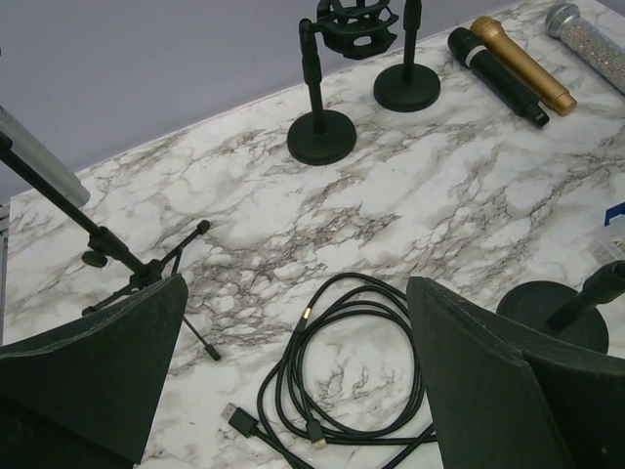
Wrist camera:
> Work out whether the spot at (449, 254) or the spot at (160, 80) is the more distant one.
spot at (160, 80)
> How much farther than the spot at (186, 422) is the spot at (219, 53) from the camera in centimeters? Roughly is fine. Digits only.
18
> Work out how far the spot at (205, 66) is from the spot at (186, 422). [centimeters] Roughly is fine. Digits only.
52
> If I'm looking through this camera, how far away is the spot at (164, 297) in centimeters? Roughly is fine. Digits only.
13
